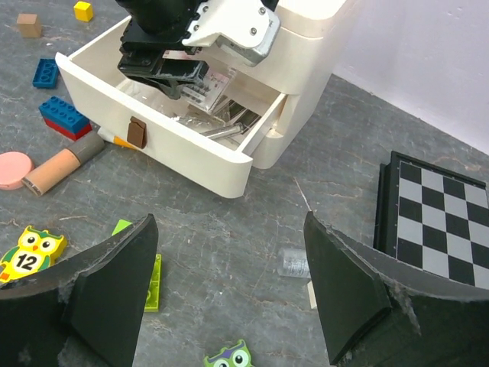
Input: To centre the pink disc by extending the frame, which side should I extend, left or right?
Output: Left
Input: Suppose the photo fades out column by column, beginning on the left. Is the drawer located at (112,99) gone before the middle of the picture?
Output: Yes
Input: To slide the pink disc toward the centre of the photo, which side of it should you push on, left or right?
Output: Left
